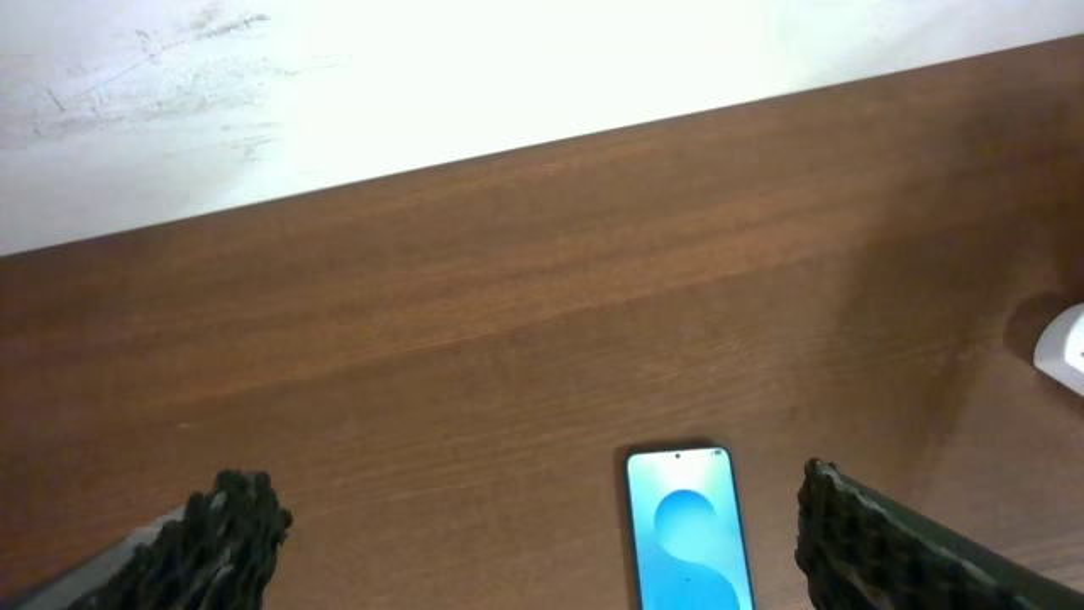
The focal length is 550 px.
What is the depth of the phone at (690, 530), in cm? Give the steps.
Actual size: about 7.6 cm
Endpoints: (632, 538), (741, 525)
Apparent size = sqrt((741 - 632)^2 + (538 - 525)^2) = 110 px
Depth = focal length * actual size / apparent size = 550 * 7.6 / 110 = 38.0 cm
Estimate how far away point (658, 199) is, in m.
0.45
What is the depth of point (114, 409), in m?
0.39
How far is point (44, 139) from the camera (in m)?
0.33
